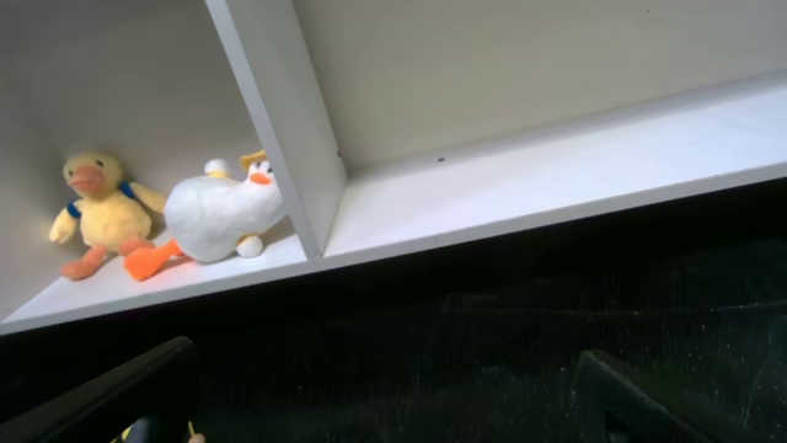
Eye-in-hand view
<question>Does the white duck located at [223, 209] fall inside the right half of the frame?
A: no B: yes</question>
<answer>A: no</answer>
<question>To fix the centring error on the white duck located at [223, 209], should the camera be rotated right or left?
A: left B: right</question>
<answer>A: left</answer>
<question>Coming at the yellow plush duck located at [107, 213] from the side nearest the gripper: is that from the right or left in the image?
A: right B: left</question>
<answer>A: right</answer>
